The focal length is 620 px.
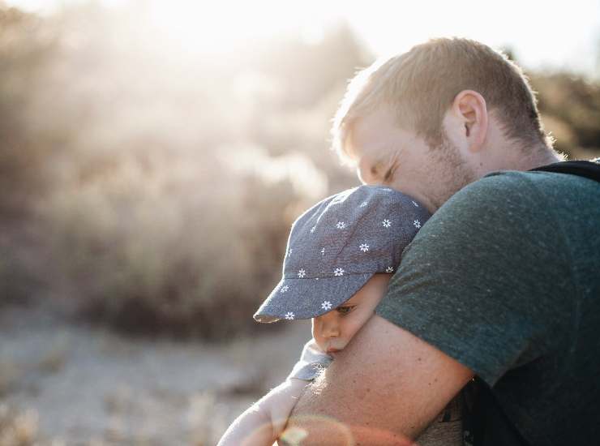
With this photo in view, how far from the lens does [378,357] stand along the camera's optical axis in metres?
1.36

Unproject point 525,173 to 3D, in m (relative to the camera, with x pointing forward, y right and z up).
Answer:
(1.41, 0.51, 0.11)

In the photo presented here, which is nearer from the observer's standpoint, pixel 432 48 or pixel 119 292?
pixel 432 48

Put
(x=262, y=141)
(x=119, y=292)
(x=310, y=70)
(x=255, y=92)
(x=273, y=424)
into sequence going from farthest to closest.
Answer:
(x=310, y=70) > (x=255, y=92) > (x=262, y=141) > (x=119, y=292) > (x=273, y=424)

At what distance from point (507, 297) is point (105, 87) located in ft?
48.0

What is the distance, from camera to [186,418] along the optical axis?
16.8 ft

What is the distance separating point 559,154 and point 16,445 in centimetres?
396

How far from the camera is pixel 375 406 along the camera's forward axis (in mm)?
1371

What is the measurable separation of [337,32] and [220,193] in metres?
21.9

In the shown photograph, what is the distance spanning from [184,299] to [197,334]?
1.35 feet

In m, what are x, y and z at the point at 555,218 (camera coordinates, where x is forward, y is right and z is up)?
(1.30, 0.53, 0.01)

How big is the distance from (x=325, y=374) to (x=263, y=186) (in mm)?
7288

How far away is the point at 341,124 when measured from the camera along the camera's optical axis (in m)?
2.15

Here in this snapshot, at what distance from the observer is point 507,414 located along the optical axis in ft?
4.51

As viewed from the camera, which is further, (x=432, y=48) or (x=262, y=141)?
(x=262, y=141)

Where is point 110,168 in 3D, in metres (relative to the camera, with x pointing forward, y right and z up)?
(10.55, -3.21, 0.93)

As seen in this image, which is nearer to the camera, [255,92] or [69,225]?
[69,225]

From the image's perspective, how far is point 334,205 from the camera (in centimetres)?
167

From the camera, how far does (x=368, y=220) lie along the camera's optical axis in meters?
1.62

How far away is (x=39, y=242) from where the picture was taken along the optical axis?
26.6 feet

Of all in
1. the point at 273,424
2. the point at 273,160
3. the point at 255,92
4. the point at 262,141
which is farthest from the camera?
the point at 255,92

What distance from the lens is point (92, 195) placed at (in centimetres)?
787

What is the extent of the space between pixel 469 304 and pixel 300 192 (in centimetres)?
776
